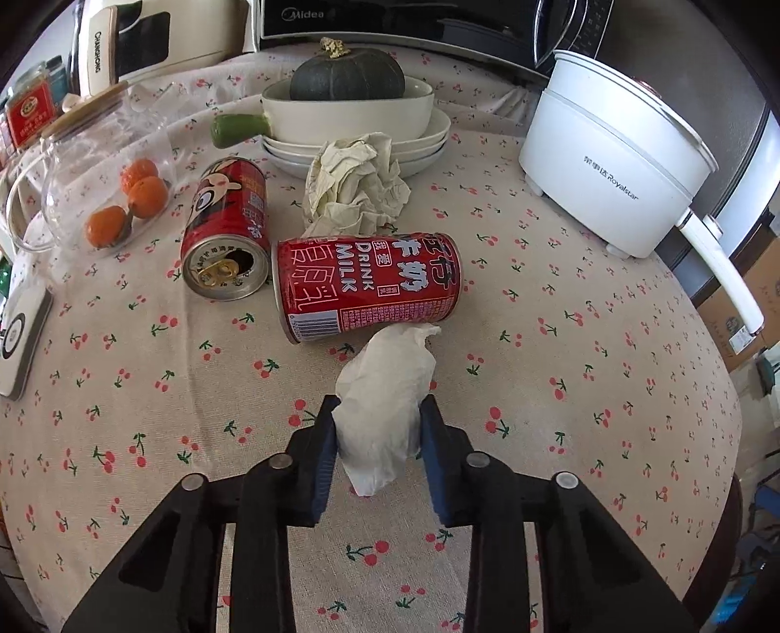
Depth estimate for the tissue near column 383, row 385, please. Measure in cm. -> The camera is 10.7 cm from the tissue near column 383, row 385.
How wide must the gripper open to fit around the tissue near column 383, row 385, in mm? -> Around 29 mm across.
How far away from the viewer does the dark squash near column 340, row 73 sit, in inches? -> 6.5 in from the camera.
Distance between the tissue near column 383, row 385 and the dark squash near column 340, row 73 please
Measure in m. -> Around 0.224 m, point to point.
